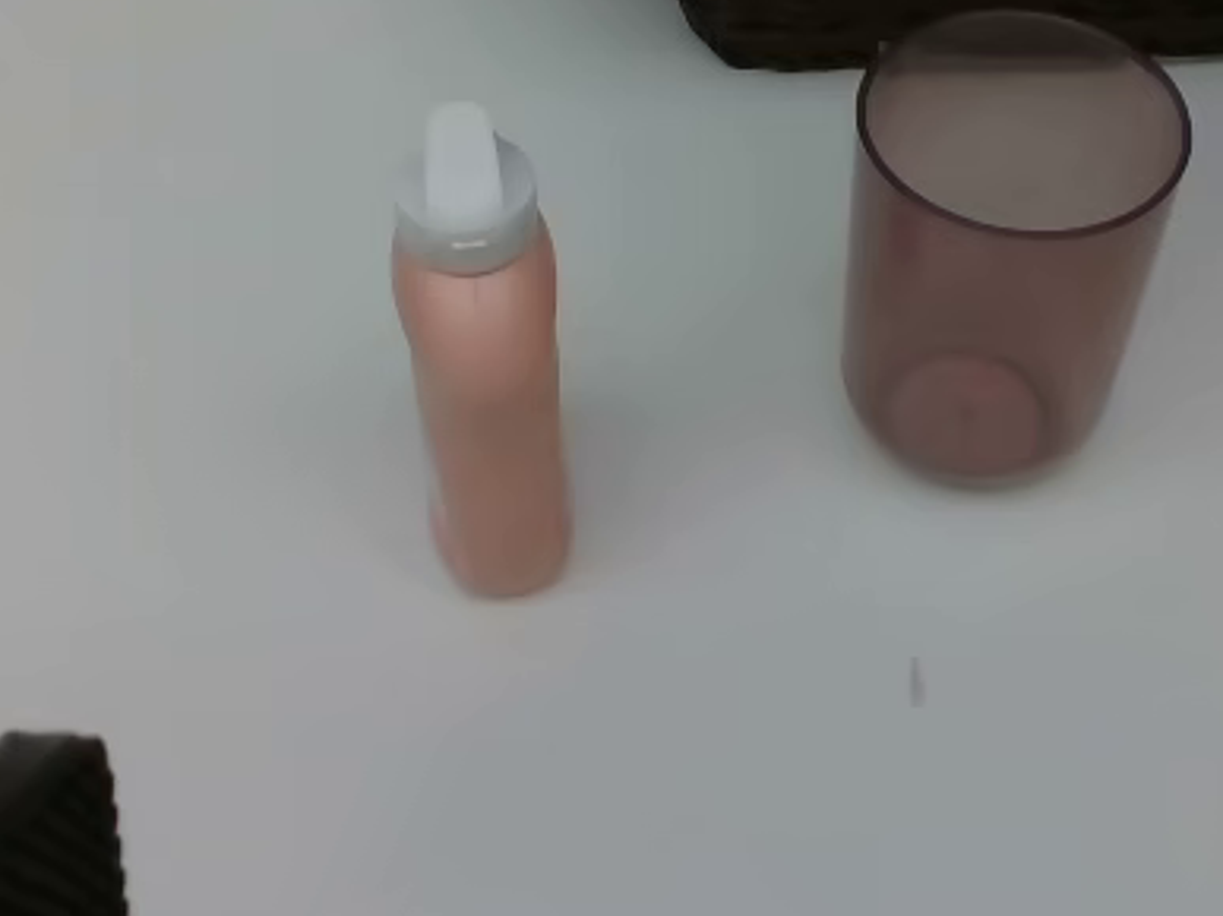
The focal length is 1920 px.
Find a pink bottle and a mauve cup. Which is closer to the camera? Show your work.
Pink bottle: pixel (475, 263), depth: about 37.2 cm
Mauve cup: pixel (1025, 143), depth: about 43.9 cm
Compare the depths: 37.2 < 43.9
Answer: pink bottle
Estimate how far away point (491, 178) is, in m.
0.372
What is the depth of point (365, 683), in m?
0.426
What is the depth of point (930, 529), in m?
0.453
